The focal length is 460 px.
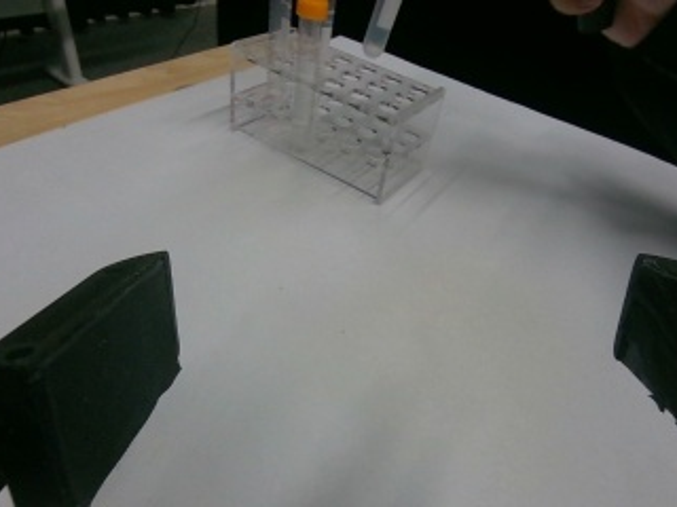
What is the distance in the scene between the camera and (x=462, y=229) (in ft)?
1.144

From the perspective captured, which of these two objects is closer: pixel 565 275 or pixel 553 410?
pixel 553 410

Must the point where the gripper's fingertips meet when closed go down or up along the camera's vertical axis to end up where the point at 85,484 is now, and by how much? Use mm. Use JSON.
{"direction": "down", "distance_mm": 25}

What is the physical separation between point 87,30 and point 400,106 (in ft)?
7.432

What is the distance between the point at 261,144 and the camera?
15.60 inches

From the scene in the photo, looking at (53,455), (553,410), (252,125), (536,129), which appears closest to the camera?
(53,455)

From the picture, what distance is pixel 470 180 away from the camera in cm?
40.2

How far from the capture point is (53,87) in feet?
5.354

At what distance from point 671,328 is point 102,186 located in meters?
0.339

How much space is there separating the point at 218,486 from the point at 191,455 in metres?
0.019

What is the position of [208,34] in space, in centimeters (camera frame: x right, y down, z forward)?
(-63.1, -106.6, 224.9)

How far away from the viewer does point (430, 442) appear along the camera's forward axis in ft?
0.718

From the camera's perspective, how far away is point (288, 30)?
0.372 metres

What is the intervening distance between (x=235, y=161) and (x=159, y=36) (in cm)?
212.8

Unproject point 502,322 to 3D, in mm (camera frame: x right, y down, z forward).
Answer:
(103, 43, 283)

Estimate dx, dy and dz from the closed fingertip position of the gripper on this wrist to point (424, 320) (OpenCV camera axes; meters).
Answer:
(0.039, 0.033, 0.163)

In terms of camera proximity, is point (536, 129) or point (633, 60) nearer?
point (633, 60)

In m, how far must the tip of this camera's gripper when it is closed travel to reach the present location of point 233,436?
0.136

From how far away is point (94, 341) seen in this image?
67 mm

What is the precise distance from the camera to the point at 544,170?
17.23 inches

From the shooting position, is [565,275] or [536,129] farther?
[536,129]

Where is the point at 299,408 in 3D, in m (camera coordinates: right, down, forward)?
(-0.019, 0.075, 0.223)

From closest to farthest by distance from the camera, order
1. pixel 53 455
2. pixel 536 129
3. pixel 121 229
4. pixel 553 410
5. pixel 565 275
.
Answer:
pixel 53 455, pixel 553 410, pixel 121 229, pixel 565 275, pixel 536 129

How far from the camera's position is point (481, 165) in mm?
427

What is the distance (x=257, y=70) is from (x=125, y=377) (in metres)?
0.354

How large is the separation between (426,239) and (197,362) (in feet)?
0.591

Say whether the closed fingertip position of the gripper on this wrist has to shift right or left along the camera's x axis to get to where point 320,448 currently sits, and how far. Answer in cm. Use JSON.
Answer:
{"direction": "left", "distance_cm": 2.1}
